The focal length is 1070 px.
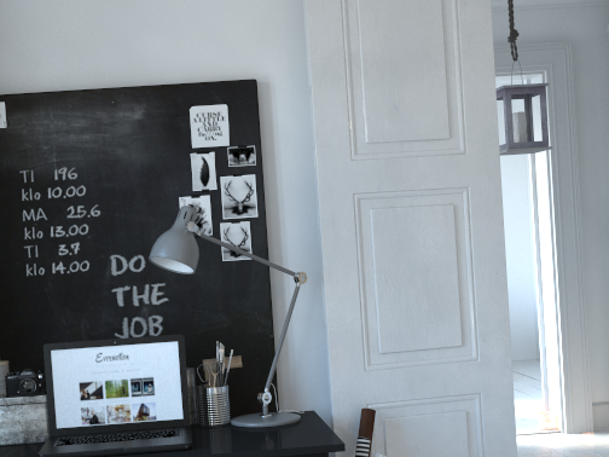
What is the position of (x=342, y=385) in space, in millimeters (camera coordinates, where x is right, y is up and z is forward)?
(129, -531, 3631)

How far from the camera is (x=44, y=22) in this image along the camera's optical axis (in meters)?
3.70

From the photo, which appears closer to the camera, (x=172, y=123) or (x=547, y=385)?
(x=172, y=123)

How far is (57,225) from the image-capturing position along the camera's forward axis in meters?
3.63

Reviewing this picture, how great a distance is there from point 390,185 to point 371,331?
503 mm

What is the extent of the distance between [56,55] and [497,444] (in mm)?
2052

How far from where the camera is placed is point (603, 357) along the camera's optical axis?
708 cm

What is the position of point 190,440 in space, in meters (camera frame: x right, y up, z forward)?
(-0.33, -0.62, 3.08)

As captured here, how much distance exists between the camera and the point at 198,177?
3701 mm

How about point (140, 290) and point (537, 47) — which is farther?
point (537, 47)

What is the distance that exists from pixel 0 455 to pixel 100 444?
0.32 m

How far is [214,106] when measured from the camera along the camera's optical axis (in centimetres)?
371

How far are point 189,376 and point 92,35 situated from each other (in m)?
1.23

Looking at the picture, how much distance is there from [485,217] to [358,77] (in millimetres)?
656

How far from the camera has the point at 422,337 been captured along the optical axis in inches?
146

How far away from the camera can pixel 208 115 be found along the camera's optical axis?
3.71 meters

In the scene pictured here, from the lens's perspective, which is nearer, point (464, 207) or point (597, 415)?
point (464, 207)

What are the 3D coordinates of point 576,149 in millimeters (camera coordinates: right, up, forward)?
(1728, 498, 7028)

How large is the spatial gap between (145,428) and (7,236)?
2.77ft

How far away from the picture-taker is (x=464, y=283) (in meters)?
3.77

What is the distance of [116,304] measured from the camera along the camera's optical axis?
3.65 metres
